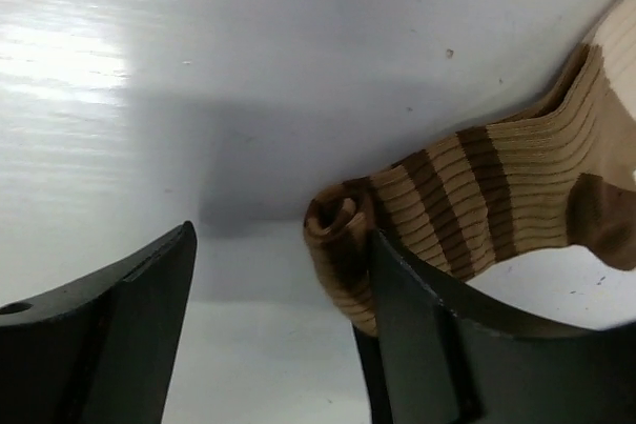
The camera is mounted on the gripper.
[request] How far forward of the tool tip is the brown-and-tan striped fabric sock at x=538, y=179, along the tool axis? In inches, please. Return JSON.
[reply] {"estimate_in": 1.1}
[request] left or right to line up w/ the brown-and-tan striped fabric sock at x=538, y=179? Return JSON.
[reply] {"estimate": "right"}
